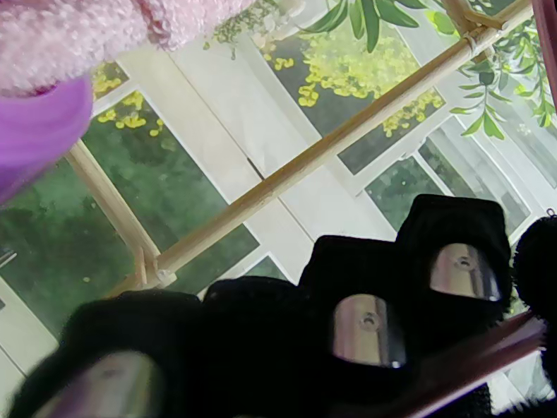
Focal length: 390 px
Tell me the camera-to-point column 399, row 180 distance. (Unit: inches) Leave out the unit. 18.9
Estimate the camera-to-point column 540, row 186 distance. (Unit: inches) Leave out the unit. 19.9
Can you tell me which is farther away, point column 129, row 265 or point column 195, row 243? point column 129, row 265
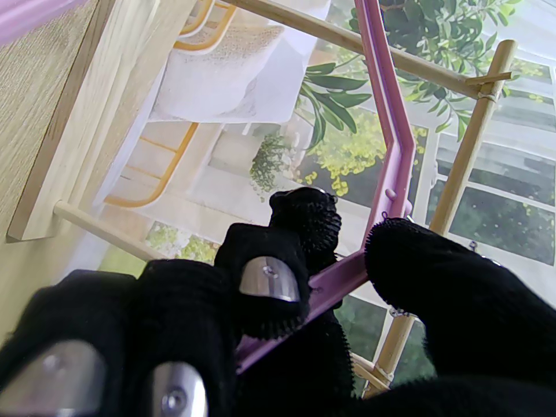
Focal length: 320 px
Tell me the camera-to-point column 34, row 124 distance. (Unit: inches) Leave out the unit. 9.5
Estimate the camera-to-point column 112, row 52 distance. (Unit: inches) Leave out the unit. 11.3
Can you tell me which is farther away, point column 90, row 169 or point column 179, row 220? point column 179, row 220
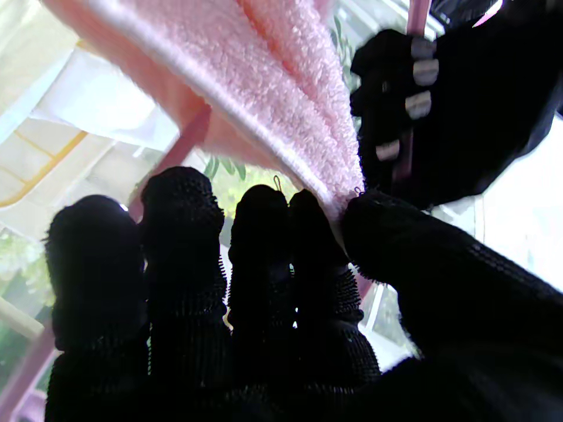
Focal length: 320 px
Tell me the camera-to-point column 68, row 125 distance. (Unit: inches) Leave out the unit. 18.3
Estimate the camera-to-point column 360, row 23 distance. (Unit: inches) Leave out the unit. 26.5
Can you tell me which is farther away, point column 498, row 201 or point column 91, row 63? point column 498, row 201
